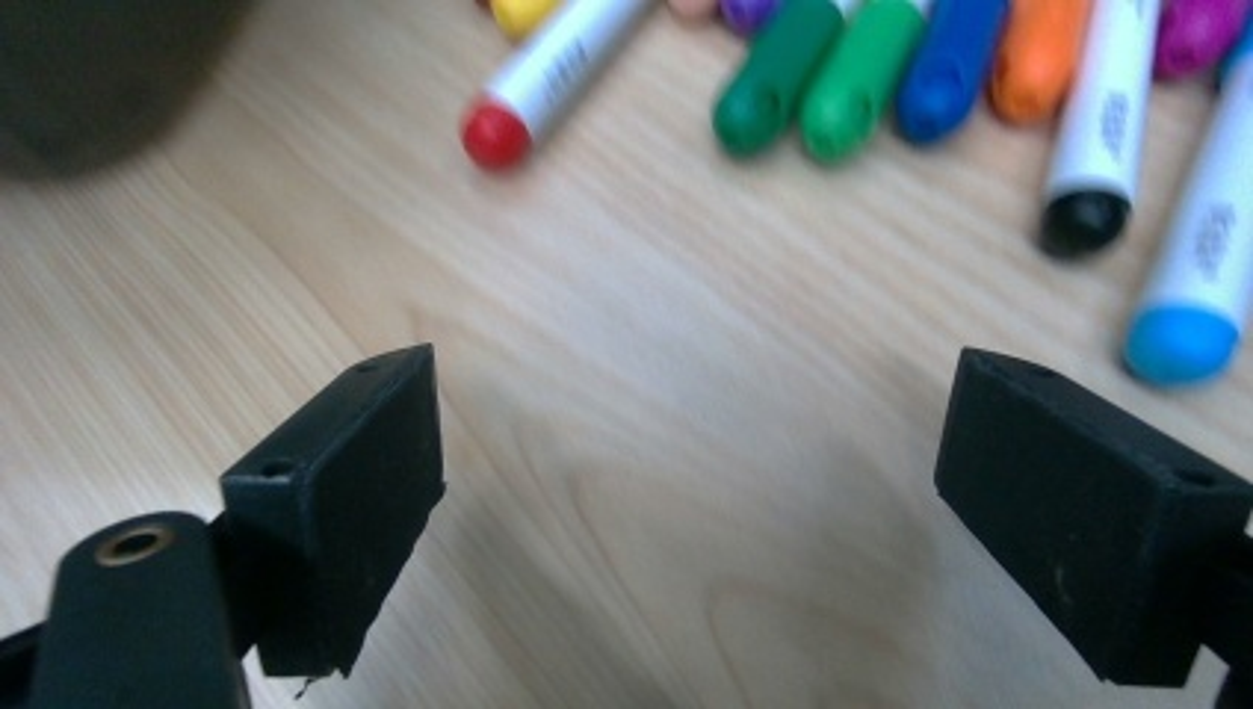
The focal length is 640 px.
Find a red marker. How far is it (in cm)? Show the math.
Pixel: (536, 84)
Endpoints: (523, 47), (577, 93)
Size in pixels = √((577 − 523)² + (93 − 47)²) = 71 px
Physical size ≈ 1.6 cm
Depth = focal length × physical size / size in pixels = 640 × 1.6 / 71 = 14.4 cm
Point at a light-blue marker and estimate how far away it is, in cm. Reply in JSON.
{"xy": [1186, 332], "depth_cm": 10.7}
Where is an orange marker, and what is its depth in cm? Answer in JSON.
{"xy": [1041, 45], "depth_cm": 14.2}
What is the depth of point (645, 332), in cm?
12.5
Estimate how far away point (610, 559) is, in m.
0.105
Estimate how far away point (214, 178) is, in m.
0.149
